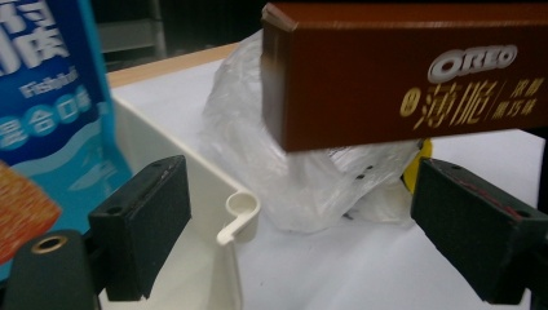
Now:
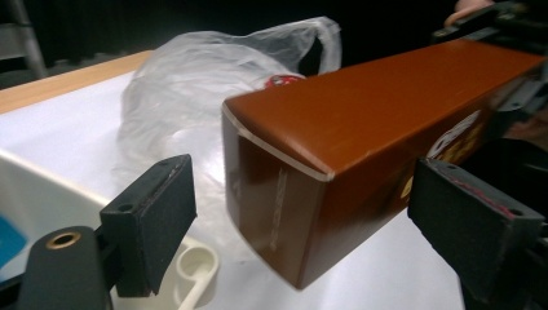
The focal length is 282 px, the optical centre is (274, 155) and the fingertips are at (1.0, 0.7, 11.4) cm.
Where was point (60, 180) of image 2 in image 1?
[166, 133]
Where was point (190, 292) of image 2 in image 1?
[232, 223]
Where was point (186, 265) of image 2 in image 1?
[235, 206]
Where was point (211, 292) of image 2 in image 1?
[249, 230]
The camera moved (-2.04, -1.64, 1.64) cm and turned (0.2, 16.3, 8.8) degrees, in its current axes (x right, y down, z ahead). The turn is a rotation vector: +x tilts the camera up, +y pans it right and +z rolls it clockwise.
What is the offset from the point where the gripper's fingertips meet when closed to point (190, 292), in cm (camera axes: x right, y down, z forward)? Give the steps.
Same point in image 1: (232, 223)
Lens distortion: small
With the camera's turn undone = (232, 223) rotated by (-0.2, -16.3, -8.8) degrees = (157, 242)
Disparity in y = 242 − 292 = -50 px
Pixels from centre = 242 − 155 = 87 px
Depth = (focal length × move down − pixels from centre × move ahead) ÷ disparity = (282 × (-1.64) − 87 × 1.64) ÷ (-50) = (-462.48 − 142.68) ÷ (-50) = -605.16 ÷ (-50) = 12.1 cm
Right of the camera = (x − centre x) × depth ÷ focal length = (190 − 274) × 12.1 ÷ 282 = -3.6 cm
Down from the camera = (y − centre y) × depth ÷ focal length = (292 − 155) × 12.1 ÷ 282 = 5.9 cm
From the fingertips = (right, down, depth) − fingertips = (-3.6, 5.9, 12.1) − (1.0, 0.7, 11.4) = (-4.6, 5.2, 0.7) cm
Would the fingertips close on that exact spot? no
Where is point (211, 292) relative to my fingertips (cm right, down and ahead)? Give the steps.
Same point in image 1: (249, 230)
Lens distortion: small
With the camera's turn undone = (249, 230) rotated by (-0.2, -16.3, -8.8) degrees = (177, 245)
Disparity in y = 245 − 292 = -47 px
Pixels from centre = 245 − 155 = 90 px
Depth = (focal length × move down − pixels from centre × move ahead) ÷ disparity = (282 × (-1.64) − 90 × 1.64) ÷ (-47) = (-462.48 − 147.6) ÷ (-47) = -610.08 ÷ (-47) = 13.0 cm
Right of the camera = (x − centre x) × depth ÷ focal length = (211 − 274) × 13.0 ÷ 282 = -2.9 cm
Down from the camera = (y − centre y) × depth ÷ focal length = (292 − 155) × 13.0 ÷ 282 = 6.3 cm
From the fingertips = (right, down, depth) − fingertips = (-2.9, 6.3, 13.0) − (1.0, 0.7, 11.4) = (-3.9, 5.6, 1.6) cm
Would the fingertips close on that exact spot? no
